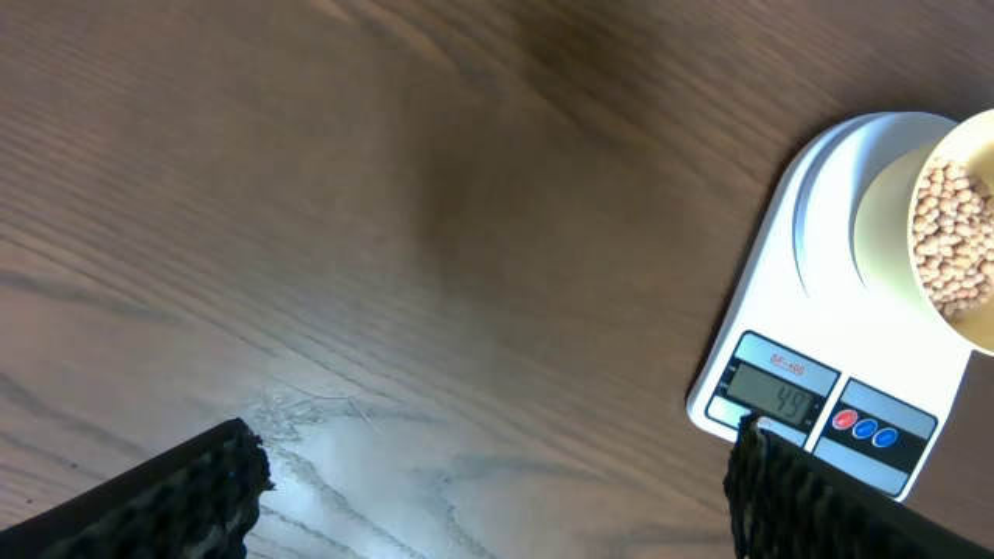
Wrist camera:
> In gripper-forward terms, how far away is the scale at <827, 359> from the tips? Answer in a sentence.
Only counting the approach direction, the scale at <827, 359> is forward of the fingertip plane by 16.7 cm.
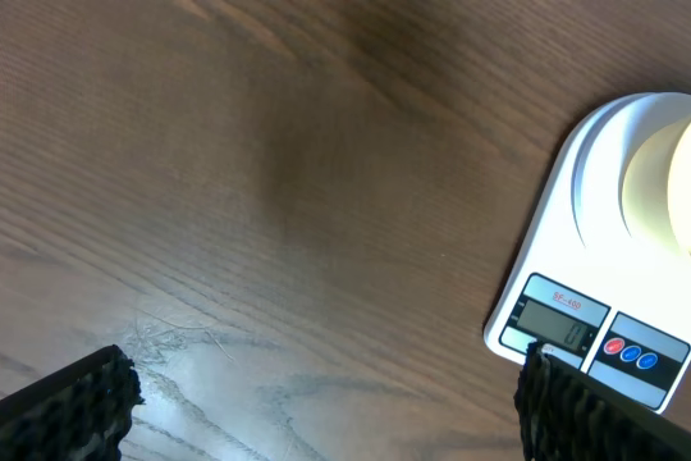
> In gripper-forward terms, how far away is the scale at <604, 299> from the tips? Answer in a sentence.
Only counting the approach direction, the scale at <604, 299> is forward of the fingertip plane by 16.8 cm.
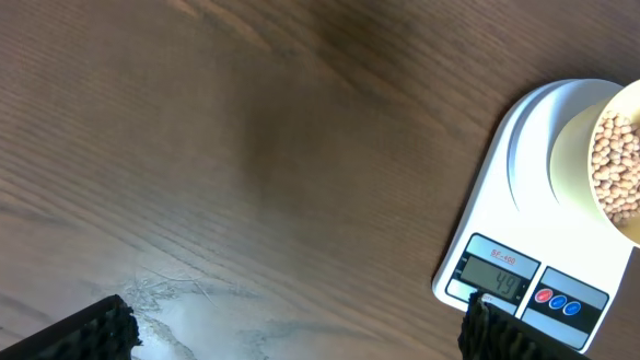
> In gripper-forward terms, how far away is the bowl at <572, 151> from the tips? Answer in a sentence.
Only counting the approach direction, the bowl at <572, 151> is forward of the fingertip plane by 16.3 cm.
